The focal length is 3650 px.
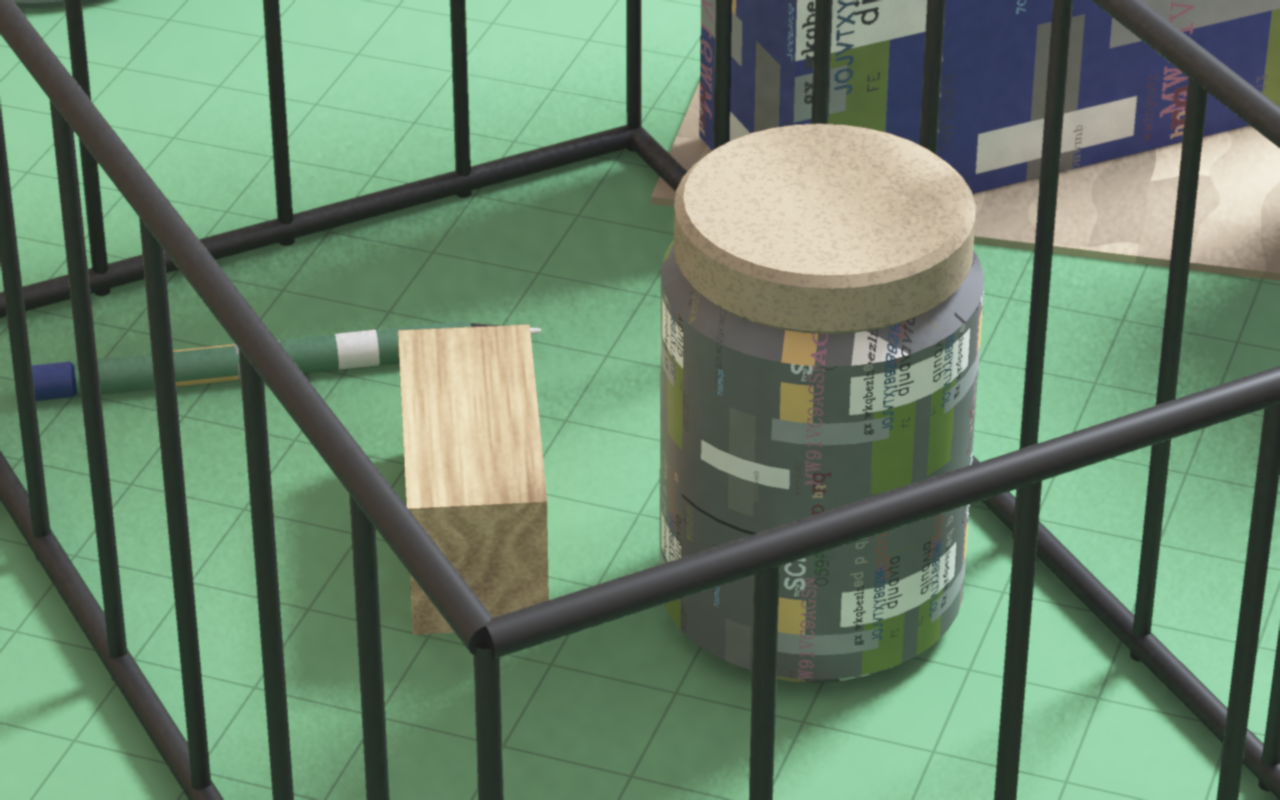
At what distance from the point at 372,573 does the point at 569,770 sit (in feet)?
0.57

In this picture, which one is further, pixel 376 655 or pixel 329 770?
pixel 329 770

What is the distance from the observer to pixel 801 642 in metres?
0.82

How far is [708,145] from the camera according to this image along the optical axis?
3.339 ft

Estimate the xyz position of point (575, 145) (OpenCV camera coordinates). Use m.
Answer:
(-0.018, -0.071, 1.011)

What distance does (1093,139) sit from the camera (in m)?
1.01

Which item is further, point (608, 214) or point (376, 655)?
point (608, 214)

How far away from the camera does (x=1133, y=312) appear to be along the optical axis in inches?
37.66

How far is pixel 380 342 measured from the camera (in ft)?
3.05

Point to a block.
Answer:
(476, 463)

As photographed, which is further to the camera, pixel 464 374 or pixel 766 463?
pixel 464 374

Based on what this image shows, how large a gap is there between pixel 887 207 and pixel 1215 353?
18.2cm

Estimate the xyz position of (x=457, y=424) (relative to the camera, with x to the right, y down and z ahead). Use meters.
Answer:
(-0.043, 0.006, 0.852)

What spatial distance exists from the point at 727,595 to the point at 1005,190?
0.22 meters

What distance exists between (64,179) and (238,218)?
239mm

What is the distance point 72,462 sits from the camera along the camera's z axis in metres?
0.90

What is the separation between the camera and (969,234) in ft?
2.57

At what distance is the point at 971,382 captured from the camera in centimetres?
80.4
